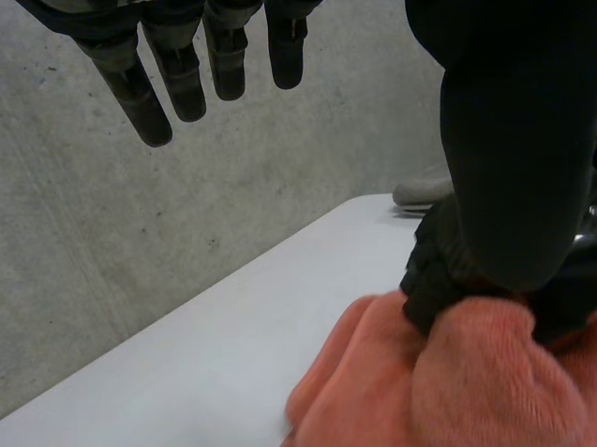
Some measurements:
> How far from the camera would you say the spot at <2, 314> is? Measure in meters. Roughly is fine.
0.50 m
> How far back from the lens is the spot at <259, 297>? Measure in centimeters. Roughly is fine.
59 cm
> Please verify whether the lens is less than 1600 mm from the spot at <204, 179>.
yep
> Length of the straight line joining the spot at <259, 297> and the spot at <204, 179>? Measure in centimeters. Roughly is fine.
26 cm
